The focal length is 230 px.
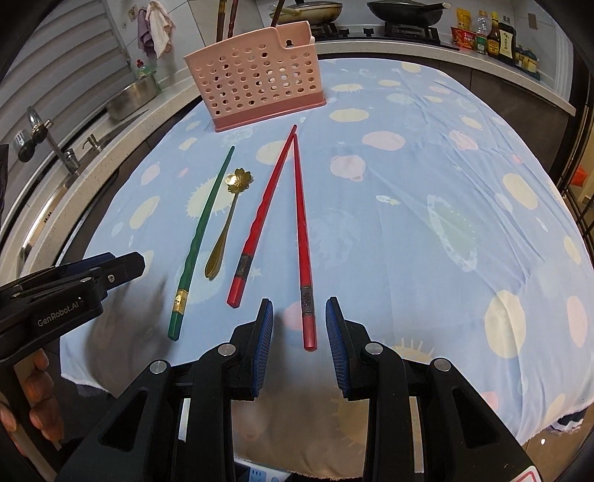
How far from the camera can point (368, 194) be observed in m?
0.182

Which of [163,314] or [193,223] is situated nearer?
[163,314]

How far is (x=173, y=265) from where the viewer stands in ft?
0.595

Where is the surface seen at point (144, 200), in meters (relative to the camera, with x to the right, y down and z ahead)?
(-0.212, -0.067, 0.260)

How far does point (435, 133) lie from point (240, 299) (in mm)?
279

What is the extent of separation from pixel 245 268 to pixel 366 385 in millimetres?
117

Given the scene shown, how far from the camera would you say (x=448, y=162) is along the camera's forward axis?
18.7 centimetres

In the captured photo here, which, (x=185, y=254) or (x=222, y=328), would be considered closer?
(x=222, y=328)

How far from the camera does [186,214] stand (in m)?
0.216

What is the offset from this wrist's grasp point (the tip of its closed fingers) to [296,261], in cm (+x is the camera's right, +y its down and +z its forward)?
(-0.2, -2.8, 3.0)

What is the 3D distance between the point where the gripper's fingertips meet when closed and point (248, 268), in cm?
5.5

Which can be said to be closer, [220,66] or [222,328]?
[222,328]

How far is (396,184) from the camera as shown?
0.182m

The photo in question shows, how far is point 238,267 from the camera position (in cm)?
16.2

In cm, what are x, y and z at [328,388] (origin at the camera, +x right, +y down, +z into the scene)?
(1.6, 7.7, 10.9)

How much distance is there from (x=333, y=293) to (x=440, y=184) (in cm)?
13.9

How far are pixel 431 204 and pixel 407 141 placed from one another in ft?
0.327

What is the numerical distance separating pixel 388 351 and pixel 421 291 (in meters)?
0.070

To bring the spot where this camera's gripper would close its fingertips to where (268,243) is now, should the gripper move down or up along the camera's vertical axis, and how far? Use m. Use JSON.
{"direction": "up", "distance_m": 0.041}

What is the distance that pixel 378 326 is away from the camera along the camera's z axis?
0.123 meters

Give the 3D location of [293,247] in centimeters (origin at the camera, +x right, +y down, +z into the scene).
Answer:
(-0.4, -0.1, 16.7)

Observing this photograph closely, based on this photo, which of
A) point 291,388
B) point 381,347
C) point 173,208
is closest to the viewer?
point 381,347

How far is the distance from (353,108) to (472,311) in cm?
29.7

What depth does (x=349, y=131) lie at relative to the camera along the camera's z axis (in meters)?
0.244

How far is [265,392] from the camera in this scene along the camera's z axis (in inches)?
4.46

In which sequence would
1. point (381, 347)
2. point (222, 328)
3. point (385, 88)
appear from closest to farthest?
point (381, 347)
point (222, 328)
point (385, 88)

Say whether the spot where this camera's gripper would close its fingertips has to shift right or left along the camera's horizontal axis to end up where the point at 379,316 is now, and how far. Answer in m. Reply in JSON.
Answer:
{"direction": "right", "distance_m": 0.047}
